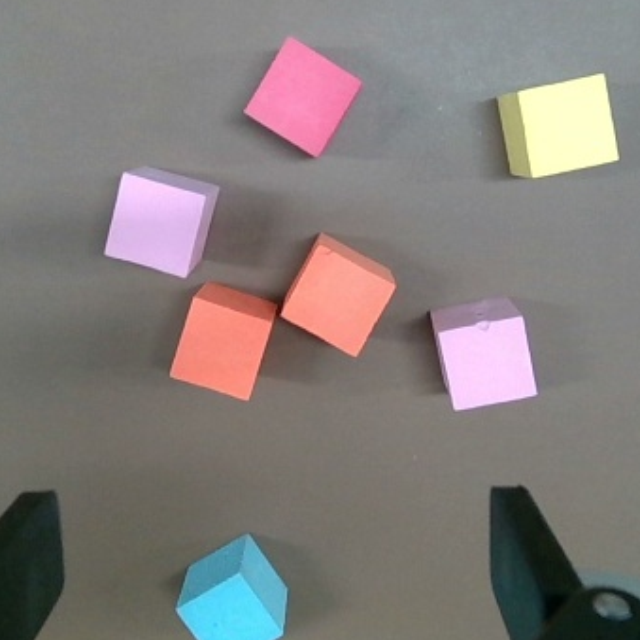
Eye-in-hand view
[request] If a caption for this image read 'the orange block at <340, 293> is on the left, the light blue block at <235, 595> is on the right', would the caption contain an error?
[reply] Yes.
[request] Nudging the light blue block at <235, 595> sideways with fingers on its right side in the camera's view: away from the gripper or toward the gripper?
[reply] Away from the gripper.
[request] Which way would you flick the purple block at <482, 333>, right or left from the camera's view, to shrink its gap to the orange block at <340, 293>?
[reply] Left.
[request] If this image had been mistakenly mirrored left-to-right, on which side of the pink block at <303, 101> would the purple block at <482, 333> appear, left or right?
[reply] Left.
